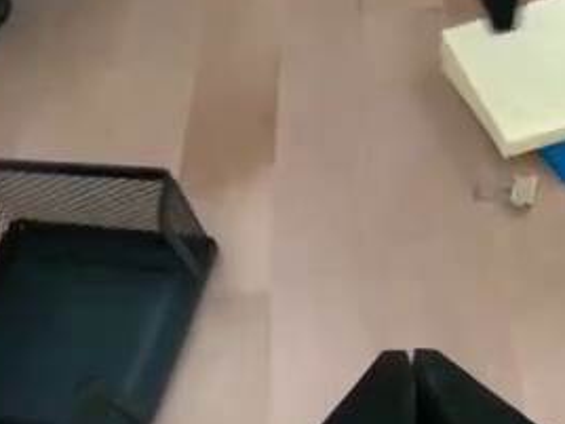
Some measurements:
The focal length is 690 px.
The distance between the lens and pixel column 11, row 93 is 40.5 cm.
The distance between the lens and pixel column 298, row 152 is 32.8 cm.
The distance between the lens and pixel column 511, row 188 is 28.8 cm.
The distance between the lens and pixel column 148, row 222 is 29.8 cm.
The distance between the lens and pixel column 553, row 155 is 28.8 cm.
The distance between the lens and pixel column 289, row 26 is 38.9 cm.
